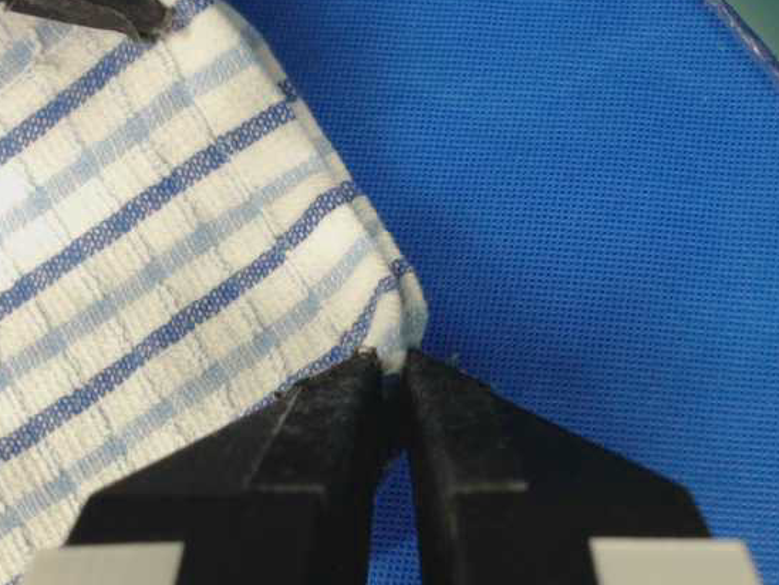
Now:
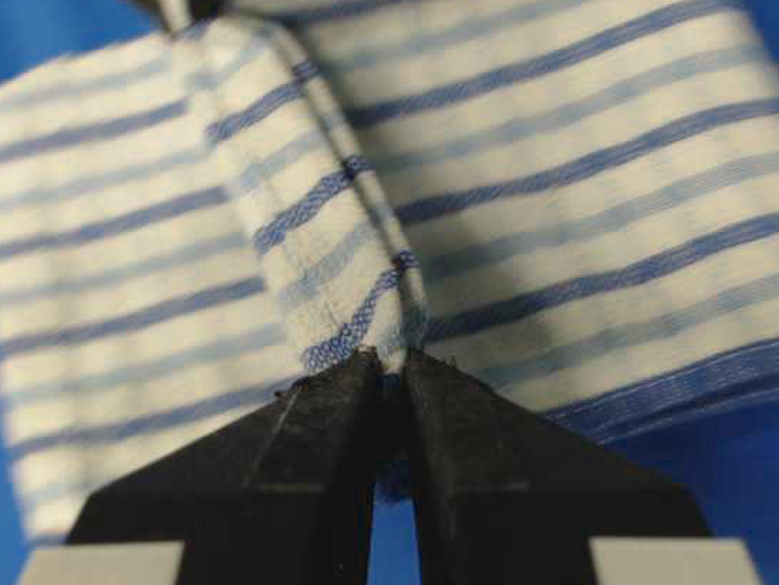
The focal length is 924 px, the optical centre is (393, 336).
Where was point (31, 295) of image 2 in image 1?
out of view
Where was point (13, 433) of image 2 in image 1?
out of view
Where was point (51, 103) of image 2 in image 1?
out of view
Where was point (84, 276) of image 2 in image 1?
out of view
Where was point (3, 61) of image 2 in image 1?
out of view
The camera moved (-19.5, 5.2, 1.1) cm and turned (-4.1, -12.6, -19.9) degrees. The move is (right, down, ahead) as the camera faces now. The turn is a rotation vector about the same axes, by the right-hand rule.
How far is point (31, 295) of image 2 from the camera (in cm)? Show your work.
Match in image 1: out of view, so can't triangulate
Estimated depth ≈ 23.8 cm
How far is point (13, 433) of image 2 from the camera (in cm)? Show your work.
Match in image 1: out of view, so can't triangulate
Estimated depth ≈ 23.3 cm
